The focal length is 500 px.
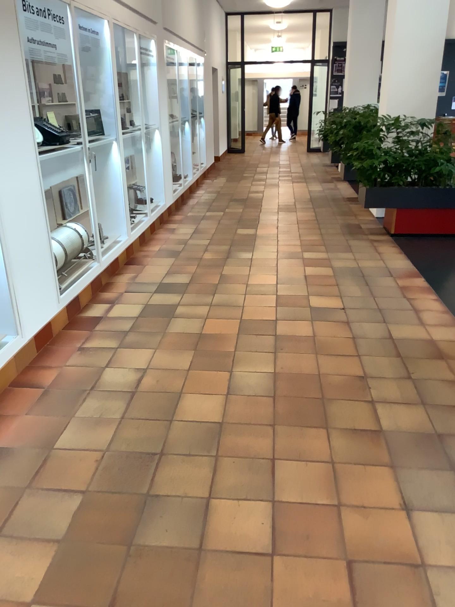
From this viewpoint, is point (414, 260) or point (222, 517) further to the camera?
point (414, 260)

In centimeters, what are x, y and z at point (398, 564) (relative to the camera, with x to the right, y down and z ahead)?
(58, 90, 170)

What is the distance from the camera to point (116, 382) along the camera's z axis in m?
2.83

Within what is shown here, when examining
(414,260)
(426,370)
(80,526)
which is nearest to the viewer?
(80,526)

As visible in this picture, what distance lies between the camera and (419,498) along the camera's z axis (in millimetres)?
1972

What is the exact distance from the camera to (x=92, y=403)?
8.65 ft

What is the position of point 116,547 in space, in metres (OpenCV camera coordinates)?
(-0.39, 0.89, 1.77)

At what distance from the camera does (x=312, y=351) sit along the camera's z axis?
3.12m

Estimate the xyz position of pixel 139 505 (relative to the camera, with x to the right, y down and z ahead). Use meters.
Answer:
(-0.34, 0.81, 1.96)

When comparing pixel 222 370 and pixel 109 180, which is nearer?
pixel 222 370

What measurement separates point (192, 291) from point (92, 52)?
198 centimetres

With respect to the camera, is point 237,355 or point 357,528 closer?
point 357,528

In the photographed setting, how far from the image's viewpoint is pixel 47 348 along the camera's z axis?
3.25m

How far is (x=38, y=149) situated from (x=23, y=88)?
2.05ft

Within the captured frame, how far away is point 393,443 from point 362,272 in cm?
240

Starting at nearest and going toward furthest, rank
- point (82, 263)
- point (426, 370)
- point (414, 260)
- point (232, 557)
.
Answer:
point (232, 557), point (426, 370), point (82, 263), point (414, 260)

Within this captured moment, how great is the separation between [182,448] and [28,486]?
0.66 meters

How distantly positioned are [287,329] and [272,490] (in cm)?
151

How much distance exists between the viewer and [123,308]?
383 cm

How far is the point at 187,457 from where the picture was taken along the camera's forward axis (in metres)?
2.22

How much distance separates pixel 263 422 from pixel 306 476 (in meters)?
0.42

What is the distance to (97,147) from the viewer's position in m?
4.01

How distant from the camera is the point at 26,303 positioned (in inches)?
118
